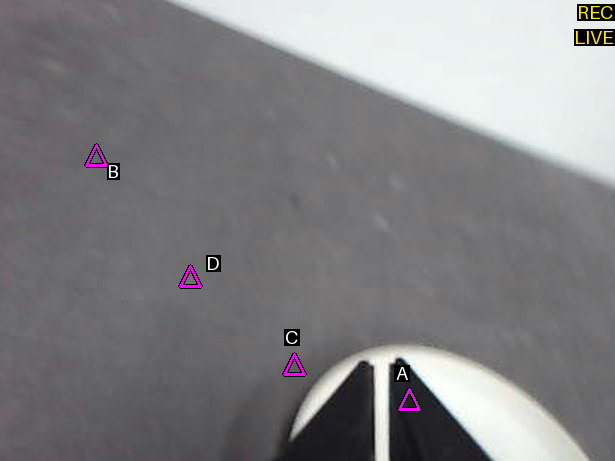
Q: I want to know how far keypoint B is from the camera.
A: Maybe 492 mm.
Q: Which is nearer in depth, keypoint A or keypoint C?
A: Keypoint A is closest.
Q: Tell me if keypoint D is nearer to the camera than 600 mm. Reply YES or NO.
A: YES
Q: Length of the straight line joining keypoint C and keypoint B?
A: About 208 mm.
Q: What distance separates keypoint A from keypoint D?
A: About 344 mm.
